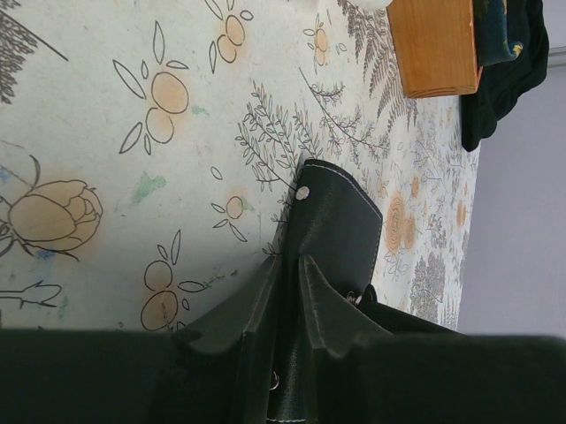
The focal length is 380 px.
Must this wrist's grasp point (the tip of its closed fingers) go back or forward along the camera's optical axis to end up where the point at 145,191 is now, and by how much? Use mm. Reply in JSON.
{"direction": "back", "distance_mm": 48}

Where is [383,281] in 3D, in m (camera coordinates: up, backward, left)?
(-0.049, -0.266, -0.071)

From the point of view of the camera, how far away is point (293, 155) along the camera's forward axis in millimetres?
158

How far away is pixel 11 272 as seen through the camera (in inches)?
3.00

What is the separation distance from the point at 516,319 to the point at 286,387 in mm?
567

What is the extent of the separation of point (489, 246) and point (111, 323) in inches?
25.59

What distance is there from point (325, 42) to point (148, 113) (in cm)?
10.6

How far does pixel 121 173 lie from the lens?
0.10 meters

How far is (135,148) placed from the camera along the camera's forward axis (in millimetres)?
98

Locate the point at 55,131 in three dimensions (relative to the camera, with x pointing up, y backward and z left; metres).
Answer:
(0.017, -0.082, 0.049)

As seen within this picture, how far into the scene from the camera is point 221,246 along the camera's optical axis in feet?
0.41

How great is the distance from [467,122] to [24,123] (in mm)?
491

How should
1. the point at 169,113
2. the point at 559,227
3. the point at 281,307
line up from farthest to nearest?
the point at 559,227
the point at 281,307
the point at 169,113

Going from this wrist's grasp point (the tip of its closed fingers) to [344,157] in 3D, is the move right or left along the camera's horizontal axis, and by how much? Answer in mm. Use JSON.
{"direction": "right", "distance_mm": 31}

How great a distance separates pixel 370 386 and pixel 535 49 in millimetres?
602

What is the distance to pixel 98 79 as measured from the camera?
0.291 ft

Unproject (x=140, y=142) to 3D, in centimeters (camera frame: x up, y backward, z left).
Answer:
(1.8, -9.9, 3.7)

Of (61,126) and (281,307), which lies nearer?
(61,126)

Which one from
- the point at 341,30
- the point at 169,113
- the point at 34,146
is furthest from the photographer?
the point at 341,30

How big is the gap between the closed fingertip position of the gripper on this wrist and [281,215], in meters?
0.02

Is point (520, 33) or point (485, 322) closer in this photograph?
point (520, 33)

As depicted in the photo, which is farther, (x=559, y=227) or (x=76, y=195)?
(x=559, y=227)

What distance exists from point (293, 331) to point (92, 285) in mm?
73

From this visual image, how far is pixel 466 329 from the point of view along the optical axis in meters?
0.59

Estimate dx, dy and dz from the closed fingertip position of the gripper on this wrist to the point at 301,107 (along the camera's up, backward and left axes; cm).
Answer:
(6.5, -1.2, -0.6)

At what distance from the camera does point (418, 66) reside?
25.5 cm

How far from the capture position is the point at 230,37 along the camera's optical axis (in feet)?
0.41
